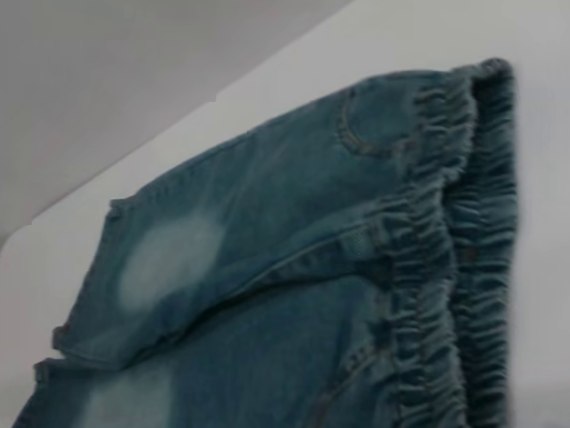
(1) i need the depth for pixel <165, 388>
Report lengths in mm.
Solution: About 446 millimeters.
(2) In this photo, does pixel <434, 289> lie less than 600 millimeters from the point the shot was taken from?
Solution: Yes.
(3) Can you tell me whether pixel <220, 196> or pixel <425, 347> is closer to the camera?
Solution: It's pixel <425, 347>.
